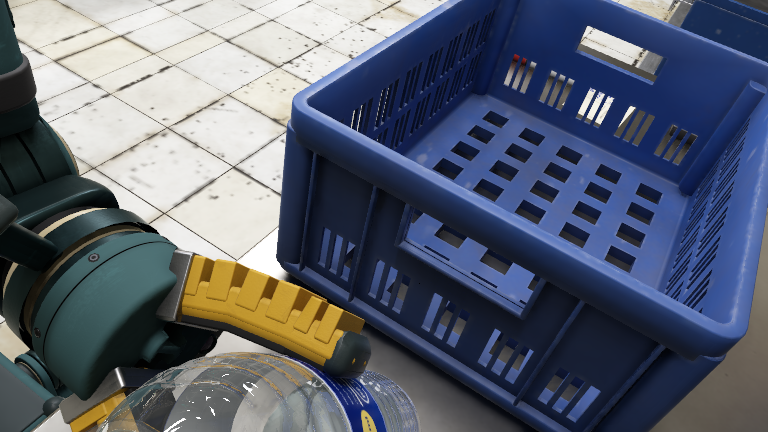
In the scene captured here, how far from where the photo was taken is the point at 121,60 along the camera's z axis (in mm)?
2249

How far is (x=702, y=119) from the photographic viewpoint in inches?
24.86

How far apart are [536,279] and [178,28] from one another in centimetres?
233.6

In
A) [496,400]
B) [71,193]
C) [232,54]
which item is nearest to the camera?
[71,193]

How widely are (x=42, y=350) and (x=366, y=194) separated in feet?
0.72

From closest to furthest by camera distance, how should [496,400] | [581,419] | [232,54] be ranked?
[581,419] → [496,400] → [232,54]

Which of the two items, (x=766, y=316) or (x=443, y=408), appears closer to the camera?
(x=443, y=408)

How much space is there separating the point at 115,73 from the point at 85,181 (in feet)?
7.04

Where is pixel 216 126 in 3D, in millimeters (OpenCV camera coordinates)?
(-581, -310, 2069)

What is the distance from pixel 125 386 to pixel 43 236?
0.07 meters

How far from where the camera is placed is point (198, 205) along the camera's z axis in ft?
5.86

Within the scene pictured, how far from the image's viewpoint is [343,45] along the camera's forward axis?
2.64 m

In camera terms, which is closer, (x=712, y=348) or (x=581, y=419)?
(x=712, y=348)

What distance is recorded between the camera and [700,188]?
0.64 meters

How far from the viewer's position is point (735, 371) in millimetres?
516

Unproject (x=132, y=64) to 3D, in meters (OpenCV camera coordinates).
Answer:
(-0.946, -0.570, 2.243)

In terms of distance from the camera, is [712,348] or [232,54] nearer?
[712,348]

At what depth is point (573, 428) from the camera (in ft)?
1.36

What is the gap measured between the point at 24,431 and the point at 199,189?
1135mm

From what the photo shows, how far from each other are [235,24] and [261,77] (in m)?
0.42

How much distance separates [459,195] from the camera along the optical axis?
1.152 feet

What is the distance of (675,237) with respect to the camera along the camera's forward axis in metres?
0.61

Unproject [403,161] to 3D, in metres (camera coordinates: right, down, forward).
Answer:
(0.012, -0.033, 0.365)
